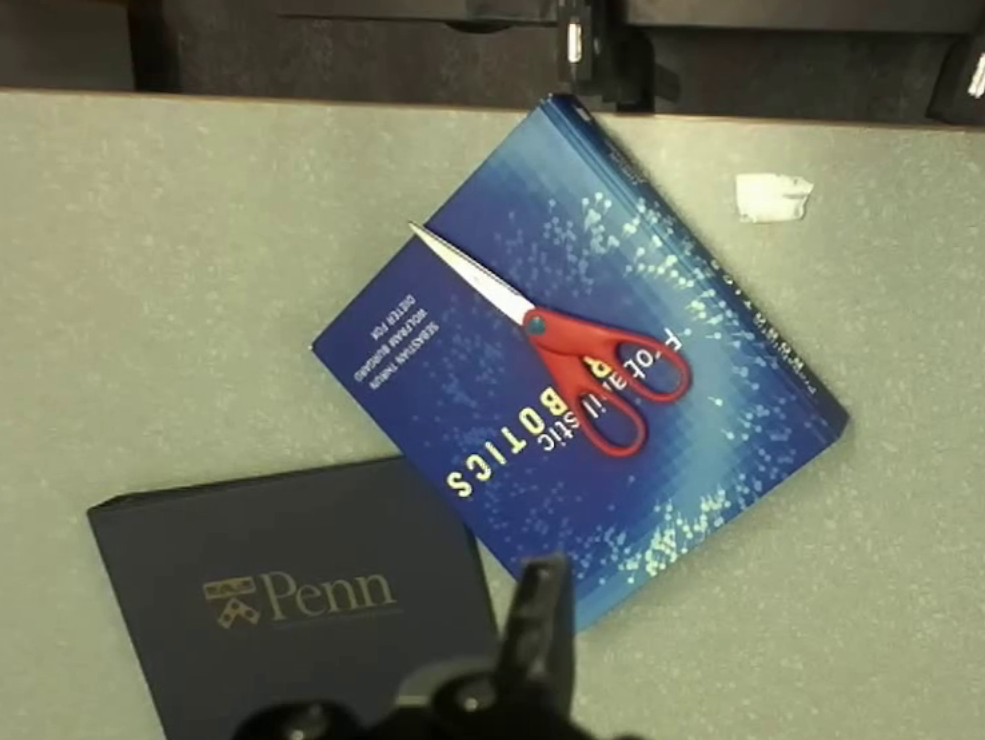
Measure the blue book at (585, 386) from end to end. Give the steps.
Actual size ≈ 23.6 cm
Edge pixels: (434, 213), (711, 530)
Apparent size = √((711 - 434)² + (530 - 213)²) = 421 px
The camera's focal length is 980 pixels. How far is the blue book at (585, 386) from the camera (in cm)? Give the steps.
Depth = focal length · actual size / apparent size = 980 · 23.6 / 421 = 54.9 cm
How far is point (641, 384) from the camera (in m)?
0.541
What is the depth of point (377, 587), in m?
0.657
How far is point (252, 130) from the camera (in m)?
0.582
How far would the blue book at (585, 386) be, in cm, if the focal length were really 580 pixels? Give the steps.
Depth = focal length · actual size / apparent size = 580 · 23.6 / 421 = 32.5 cm
